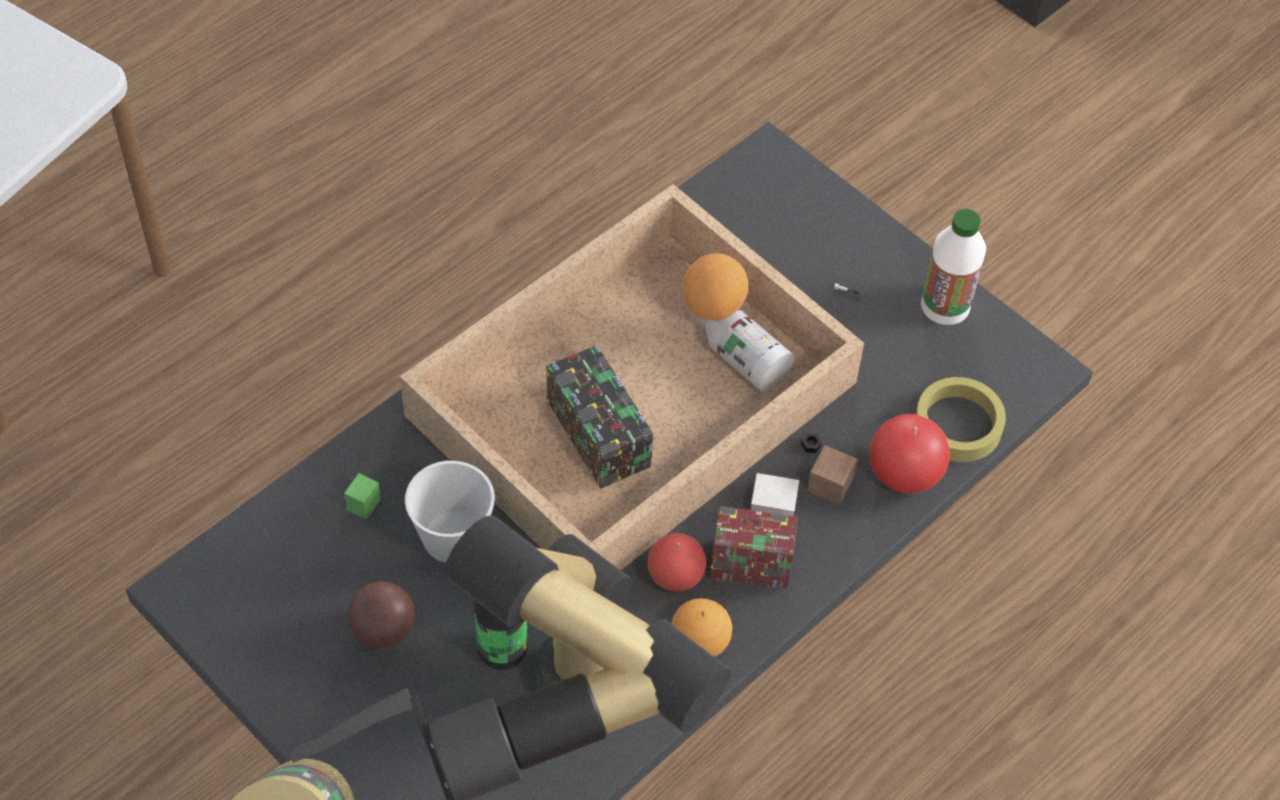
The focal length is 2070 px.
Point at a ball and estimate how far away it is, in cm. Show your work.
Pixel: (381, 614)
Edges: (348, 615), (414, 615)
Size in the image = 414 - 348 = 66 px
True size ≈ 6.5 cm
Distance = focal length · true size / size in the image = 2070 · 6.5 / 66 = 203.9 cm
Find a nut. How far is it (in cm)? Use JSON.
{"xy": [811, 447], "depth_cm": 224.1}
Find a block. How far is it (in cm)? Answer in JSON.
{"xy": [774, 495], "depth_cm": 219.4}
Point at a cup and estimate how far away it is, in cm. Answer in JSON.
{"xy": [447, 504], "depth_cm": 218.1}
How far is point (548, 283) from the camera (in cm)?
227.5
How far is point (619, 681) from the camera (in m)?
1.727
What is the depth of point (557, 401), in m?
2.234
